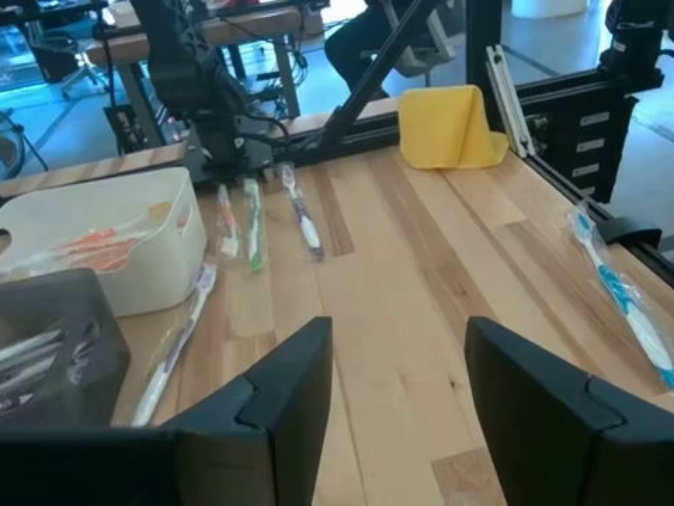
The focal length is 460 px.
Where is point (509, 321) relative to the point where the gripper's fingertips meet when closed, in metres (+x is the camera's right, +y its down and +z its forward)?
(0.118, 0.033, 0.240)

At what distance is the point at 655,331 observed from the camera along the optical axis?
30.7 centimetres

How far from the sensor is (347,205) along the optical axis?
0.527 meters

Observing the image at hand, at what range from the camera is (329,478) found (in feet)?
0.913

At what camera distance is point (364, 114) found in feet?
2.210

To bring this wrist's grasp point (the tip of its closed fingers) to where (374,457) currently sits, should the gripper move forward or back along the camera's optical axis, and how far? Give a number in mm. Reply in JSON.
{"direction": "forward", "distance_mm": 175}

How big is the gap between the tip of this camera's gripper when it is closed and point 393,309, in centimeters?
27.6

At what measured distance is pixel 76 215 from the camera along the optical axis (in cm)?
51.0

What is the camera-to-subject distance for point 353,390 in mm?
326

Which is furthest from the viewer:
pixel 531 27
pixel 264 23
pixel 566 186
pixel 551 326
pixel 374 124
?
pixel 531 27

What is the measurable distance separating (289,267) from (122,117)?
2093 millimetres

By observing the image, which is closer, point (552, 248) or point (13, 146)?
point (552, 248)

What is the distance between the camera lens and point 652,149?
206.3cm

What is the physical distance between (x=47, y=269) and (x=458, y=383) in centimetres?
36.4

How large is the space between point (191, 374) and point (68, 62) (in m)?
4.308

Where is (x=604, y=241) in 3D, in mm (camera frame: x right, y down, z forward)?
(241, -11, 393)

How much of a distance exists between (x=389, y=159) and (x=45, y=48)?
4.141 m

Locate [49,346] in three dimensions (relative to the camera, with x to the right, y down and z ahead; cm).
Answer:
(-21.6, 7.1, 35.3)

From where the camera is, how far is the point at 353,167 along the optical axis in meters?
0.599

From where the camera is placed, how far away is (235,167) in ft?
1.987

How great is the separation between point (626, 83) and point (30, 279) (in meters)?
0.757

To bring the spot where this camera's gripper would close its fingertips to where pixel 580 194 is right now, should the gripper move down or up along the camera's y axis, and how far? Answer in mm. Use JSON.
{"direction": "up", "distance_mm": 81}

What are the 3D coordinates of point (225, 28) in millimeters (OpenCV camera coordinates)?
(-389, -785, 1621)

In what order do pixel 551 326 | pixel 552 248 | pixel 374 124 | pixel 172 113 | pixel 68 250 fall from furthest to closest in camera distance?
pixel 374 124 > pixel 172 113 > pixel 68 250 > pixel 552 248 > pixel 551 326

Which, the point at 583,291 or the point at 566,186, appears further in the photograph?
the point at 566,186

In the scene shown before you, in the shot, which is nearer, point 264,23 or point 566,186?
point 566,186
